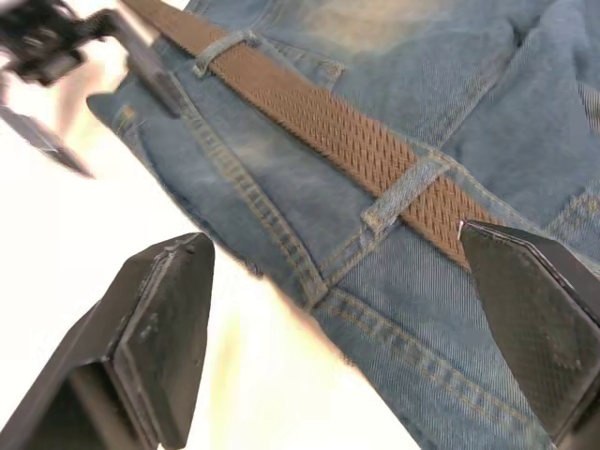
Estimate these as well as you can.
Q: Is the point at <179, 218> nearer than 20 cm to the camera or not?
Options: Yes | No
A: No
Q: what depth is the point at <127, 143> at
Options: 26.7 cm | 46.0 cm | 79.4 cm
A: 26.7 cm
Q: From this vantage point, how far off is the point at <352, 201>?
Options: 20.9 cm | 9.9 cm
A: 20.9 cm
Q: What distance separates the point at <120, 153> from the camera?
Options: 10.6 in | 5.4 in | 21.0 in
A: 10.6 in
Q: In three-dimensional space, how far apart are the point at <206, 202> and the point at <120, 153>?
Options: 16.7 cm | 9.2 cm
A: 9.2 cm
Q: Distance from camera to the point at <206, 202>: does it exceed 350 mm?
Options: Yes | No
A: No
